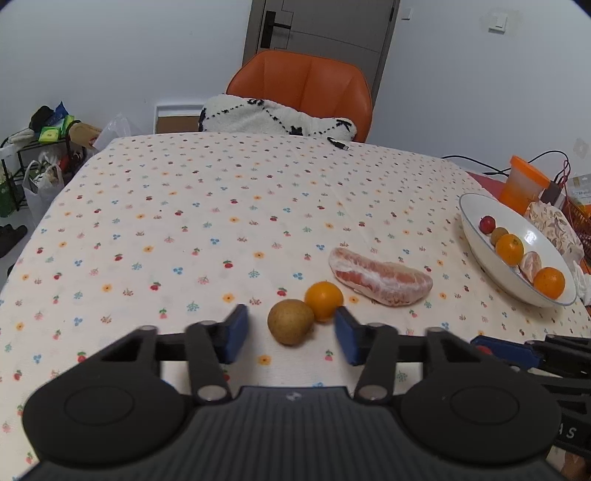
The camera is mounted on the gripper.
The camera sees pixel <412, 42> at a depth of 1144 mm.
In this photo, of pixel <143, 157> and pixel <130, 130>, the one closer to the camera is pixel <143, 157>.
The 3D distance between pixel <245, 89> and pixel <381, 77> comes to 1183 mm.
